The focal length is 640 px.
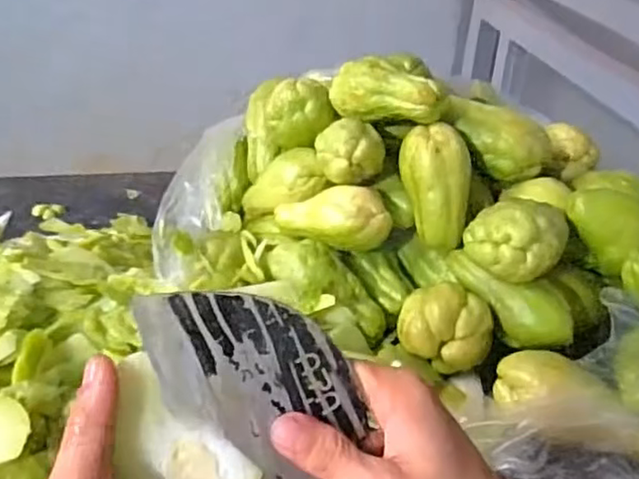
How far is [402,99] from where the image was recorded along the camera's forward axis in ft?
1.90

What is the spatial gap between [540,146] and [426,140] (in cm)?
12.5

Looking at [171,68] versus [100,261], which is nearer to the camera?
[100,261]

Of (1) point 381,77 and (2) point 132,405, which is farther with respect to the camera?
(1) point 381,77

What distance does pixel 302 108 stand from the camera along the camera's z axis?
0.64 meters

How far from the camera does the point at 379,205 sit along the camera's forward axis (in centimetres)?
58.2

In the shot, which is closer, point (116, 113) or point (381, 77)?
point (381, 77)

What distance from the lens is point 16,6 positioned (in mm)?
1440

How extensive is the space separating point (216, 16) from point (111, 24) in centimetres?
24.9

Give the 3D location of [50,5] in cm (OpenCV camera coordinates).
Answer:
(-60.5, -52.8, 147.8)

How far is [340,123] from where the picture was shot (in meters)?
0.58

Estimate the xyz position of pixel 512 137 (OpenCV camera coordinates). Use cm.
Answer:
(18.3, -9.6, 59.5)

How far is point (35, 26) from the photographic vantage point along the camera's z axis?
4.875 ft

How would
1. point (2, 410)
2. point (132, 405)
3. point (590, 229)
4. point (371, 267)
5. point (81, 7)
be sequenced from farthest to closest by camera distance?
point (81, 7) → point (371, 267) → point (590, 229) → point (2, 410) → point (132, 405)

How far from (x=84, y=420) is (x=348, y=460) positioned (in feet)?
0.37

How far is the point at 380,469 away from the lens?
277 mm

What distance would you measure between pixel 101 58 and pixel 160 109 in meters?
0.18

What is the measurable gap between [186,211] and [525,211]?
0.32 meters

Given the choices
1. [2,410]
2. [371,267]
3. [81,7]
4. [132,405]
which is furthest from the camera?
[81,7]

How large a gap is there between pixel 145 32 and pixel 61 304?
1213mm

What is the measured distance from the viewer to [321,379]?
30.3 cm

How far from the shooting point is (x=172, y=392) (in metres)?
0.29

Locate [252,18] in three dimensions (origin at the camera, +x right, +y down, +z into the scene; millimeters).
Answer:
(-169, -559, 1627)
